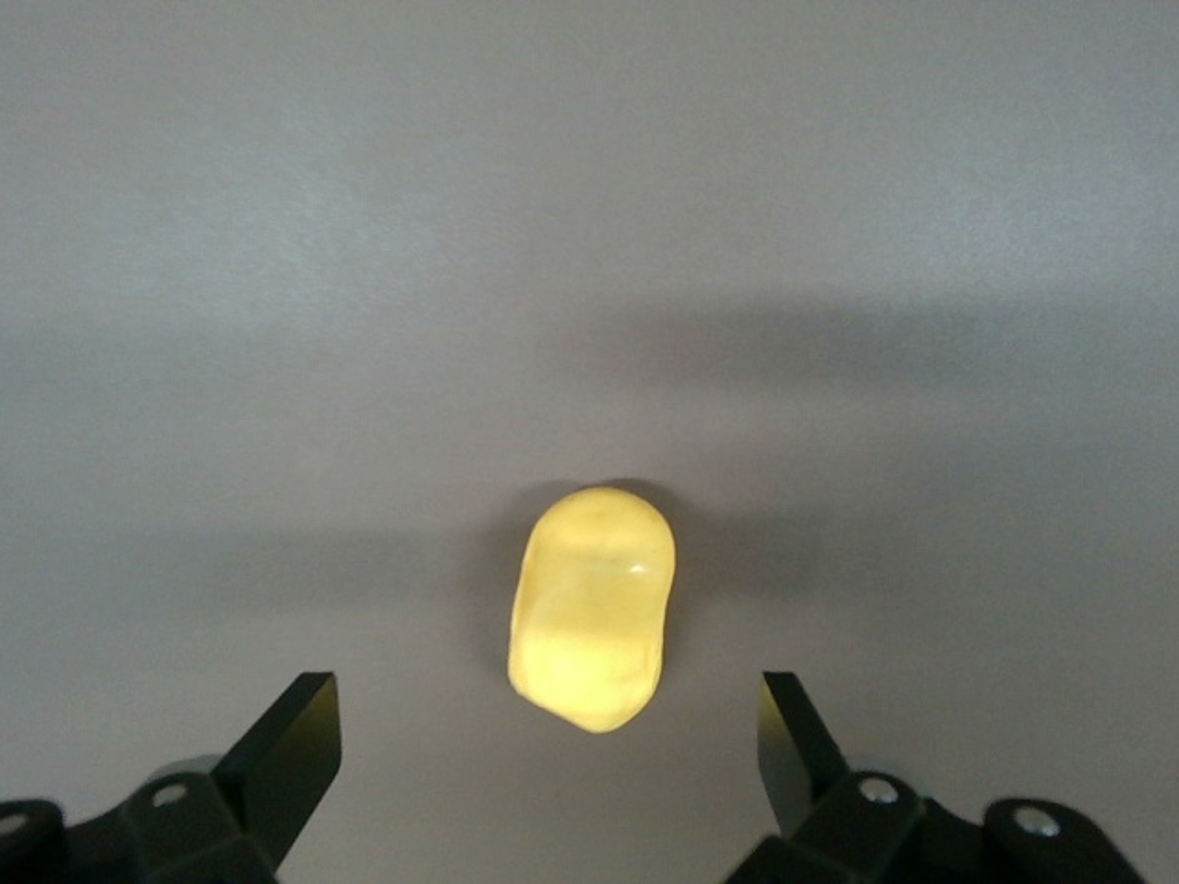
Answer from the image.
Please report the distance between the lens and the potato. 24.3 cm or so.
What size is the potato along its longest edge? Around 8.5 cm, longest side.
gripper aperture needed for the potato? 5.3 cm
